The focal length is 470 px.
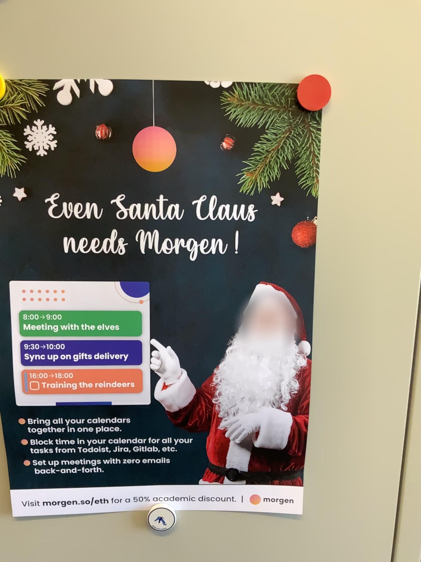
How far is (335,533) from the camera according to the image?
1.64 ft

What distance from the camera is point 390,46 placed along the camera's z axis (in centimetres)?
41

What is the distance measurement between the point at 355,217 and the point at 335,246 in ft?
0.10

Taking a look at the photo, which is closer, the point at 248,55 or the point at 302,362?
the point at 248,55

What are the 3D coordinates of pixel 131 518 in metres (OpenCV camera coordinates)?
(-0.08, 0.25, 0.49)

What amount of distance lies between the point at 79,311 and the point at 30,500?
0.21 metres

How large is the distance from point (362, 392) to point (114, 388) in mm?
245

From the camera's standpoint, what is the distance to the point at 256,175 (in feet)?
1.39

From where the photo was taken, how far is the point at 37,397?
17.7 inches

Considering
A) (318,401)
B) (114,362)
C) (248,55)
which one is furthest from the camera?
(318,401)

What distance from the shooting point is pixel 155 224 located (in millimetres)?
423

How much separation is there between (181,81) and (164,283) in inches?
7.0

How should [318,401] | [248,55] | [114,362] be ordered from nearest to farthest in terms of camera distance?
[248,55] → [114,362] → [318,401]

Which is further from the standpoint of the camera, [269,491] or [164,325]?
[269,491]

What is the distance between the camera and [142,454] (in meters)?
0.47

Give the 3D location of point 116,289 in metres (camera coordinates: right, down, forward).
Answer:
(-0.09, 0.01, 0.43)

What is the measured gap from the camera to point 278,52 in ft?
1.34

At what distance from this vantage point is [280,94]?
1.36 feet

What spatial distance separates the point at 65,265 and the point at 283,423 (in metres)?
0.26

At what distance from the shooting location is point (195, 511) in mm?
492

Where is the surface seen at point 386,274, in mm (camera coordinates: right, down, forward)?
(168, 0, 448)

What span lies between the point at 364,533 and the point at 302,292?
0.28 m

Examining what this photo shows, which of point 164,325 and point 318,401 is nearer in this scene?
point 164,325
